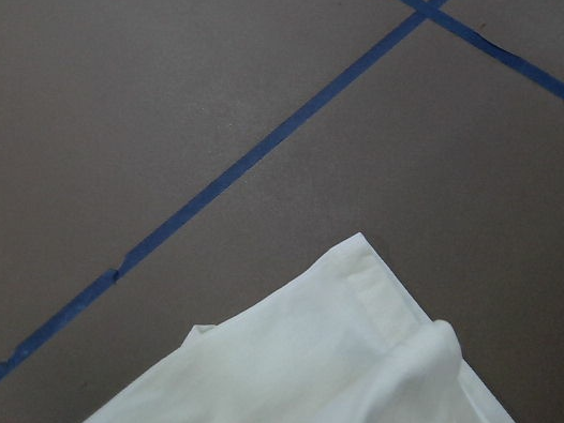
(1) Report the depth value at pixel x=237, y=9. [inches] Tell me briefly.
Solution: From the lens, pixel x=237, y=9 is about 15 in away.
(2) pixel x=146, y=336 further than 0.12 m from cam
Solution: Yes
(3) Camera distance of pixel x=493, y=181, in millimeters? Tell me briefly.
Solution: Pixel x=493, y=181 appears at a camera distance of 273 mm.
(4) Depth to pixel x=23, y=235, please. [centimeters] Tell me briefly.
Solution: The z-distance from the camera to pixel x=23, y=235 is 32 cm.
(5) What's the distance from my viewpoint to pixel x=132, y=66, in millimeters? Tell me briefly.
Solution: Pixel x=132, y=66 appears at a camera distance of 368 mm.
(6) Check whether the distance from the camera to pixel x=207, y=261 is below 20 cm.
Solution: No
